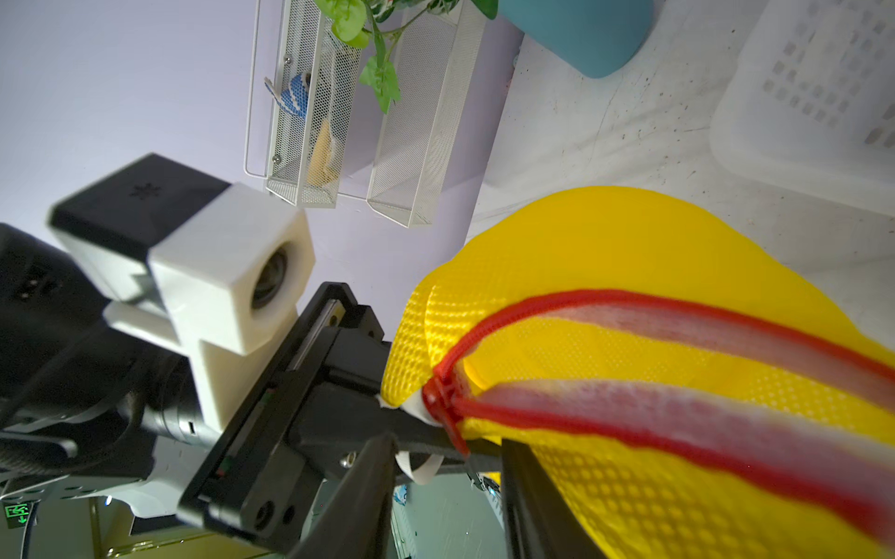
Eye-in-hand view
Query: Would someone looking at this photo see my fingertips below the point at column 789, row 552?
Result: No.
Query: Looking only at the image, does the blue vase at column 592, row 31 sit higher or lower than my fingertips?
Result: In the image, the blue vase at column 592, row 31 appears higher than the fingertips.
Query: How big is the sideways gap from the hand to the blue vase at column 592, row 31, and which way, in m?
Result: 0.169 metres right to line up with the blue vase at column 592, row 31.
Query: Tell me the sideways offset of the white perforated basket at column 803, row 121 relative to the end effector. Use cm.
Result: Best guess: 25.4 centimetres right.
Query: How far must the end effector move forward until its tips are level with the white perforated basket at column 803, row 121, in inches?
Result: Still 7.2 inches.
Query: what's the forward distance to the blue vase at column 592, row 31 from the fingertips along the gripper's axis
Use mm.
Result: Close to 376 millimetres.
